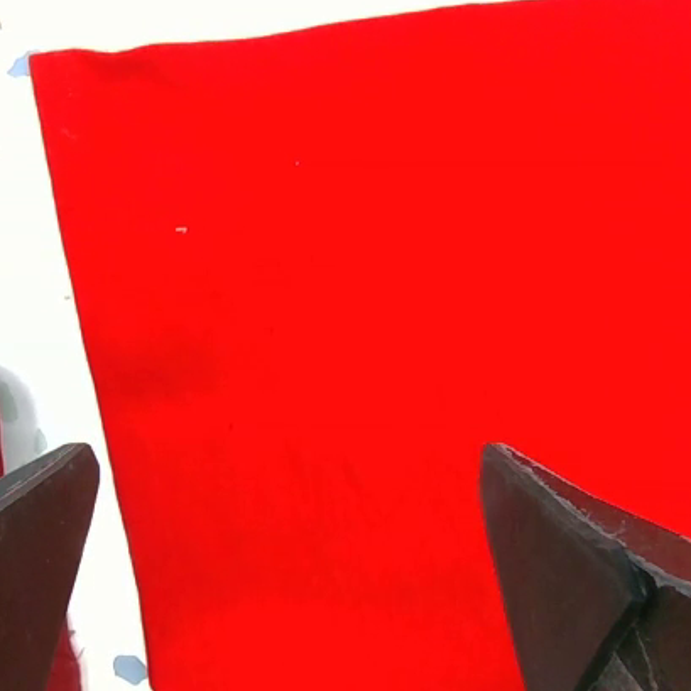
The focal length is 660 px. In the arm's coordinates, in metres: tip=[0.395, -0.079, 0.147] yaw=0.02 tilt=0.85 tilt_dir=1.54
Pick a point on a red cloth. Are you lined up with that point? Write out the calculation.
Red cloth: pixel (375, 249)
Going straight down, the gripper lands at: (281, 409)
Error right in the picture ≈ 0.040 m
Error up in the picture ≈ 0.067 m
Picture right, in the arm's axes = (cos(yaw), sin(yaw)) = (cos(0.02), sin(0.02)) = (1.000, 0.020)
Picture up, in the arm's axes = (-sin(yaw), cos(yaw)) = (-0.020, 1.000)
Move = error right · picture right + error up · picture up = 0.040 · (1.000, 0.020) + 0.067 · (-0.020, 1.000) = (0.039, 0.068) m
New position = tip + move = (0.395, -0.079) + (0.039, 0.068) = (0.434, -0.011) m
Length of the move = √(0.039² + 0.068²) = 0.078 m
Lined up (within 0.02 m)? 0.078 ≥ 0.02, so no
